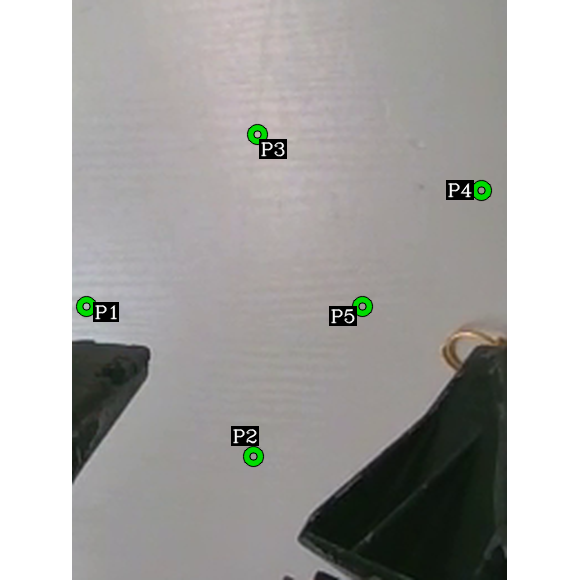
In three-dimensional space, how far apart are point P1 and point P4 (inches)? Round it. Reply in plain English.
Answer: About 7 inches apart.
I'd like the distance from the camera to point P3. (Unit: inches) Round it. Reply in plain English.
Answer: It's roughly 12 inches from the lens.
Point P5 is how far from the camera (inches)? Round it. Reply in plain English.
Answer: Looks like 13 inches.
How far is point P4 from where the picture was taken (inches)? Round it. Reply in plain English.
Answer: Maybe 11 inches.
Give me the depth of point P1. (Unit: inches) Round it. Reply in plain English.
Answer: I'd say 15 inches.
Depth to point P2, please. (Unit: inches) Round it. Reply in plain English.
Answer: 16 inches.
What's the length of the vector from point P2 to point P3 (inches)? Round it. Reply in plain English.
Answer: Just about 6 inches.
